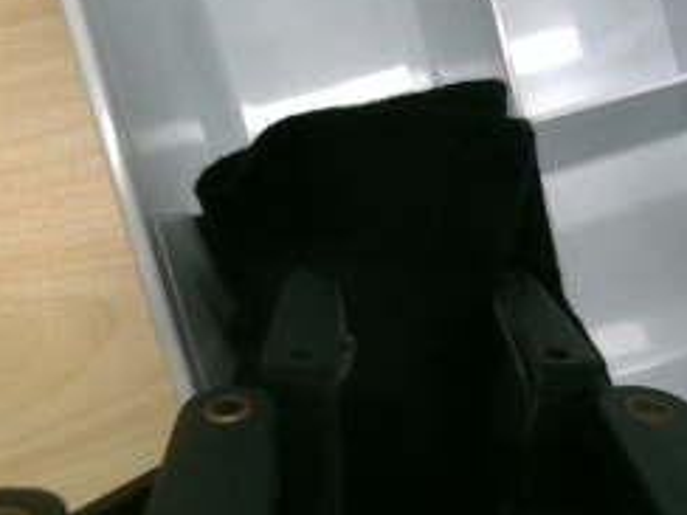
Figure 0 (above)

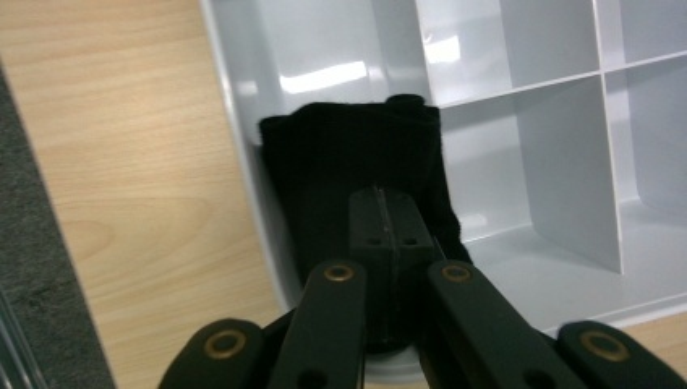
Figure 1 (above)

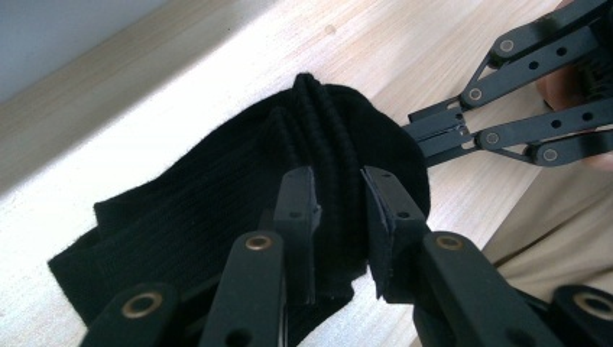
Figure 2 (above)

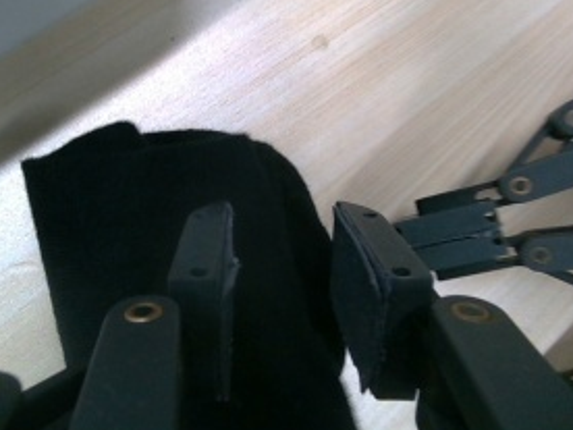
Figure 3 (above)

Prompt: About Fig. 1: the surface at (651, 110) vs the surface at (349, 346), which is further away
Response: the surface at (651, 110)

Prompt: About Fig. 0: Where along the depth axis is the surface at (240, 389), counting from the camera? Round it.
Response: 7 cm

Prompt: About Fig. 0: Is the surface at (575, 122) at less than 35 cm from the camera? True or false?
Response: true

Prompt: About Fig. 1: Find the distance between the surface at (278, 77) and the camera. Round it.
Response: 16 cm

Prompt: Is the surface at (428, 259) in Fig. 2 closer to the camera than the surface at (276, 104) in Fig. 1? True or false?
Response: true

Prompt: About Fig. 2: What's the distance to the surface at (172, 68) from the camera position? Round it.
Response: 14 cm

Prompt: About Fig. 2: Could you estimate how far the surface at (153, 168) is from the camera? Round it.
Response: 14 cm

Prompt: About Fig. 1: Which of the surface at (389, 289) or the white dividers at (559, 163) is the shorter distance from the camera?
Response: the surface at (389, 289)

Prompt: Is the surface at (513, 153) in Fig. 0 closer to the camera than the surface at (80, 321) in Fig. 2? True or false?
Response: true

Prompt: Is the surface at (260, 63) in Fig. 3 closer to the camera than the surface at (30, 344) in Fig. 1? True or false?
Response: true

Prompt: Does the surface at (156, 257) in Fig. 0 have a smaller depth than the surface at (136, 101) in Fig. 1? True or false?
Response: true

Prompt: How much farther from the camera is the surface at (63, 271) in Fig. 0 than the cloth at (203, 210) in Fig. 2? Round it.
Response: 5 cm

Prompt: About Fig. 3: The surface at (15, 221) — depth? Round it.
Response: 13 cm

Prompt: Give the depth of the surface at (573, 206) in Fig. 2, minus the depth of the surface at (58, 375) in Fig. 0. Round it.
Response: 12 cm

